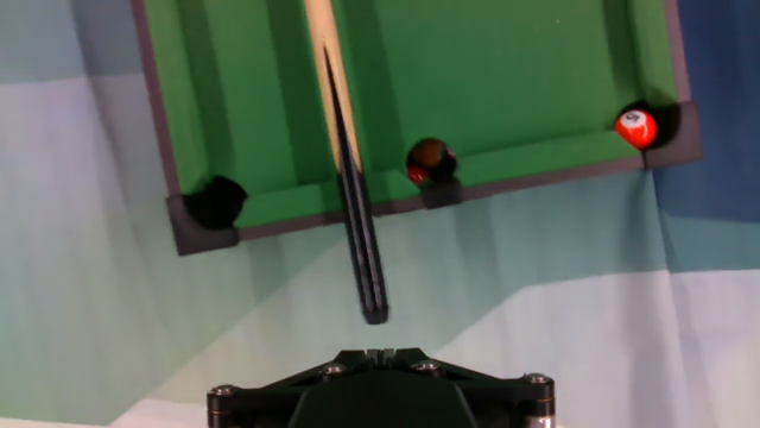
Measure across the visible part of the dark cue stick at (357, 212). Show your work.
Actual span ≈ 17.2 cm
Opposite edges: (327, 52), (378, 323)
Apparent span = √((378 - 327)² + (323 - 52)²) = 276 px
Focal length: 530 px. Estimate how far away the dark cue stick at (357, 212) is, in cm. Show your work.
Distance from the camera = focal length × actual span / apparent span = 530 × 17.2 / 276 = 33.0 cm
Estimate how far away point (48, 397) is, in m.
0.42
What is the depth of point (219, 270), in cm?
42.0
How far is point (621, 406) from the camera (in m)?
0.43
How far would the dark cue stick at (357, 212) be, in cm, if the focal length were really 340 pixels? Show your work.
Distance from the camera = focal length × actual span / apparent span = 340 × 17.2 / 276 = 21.2 cm
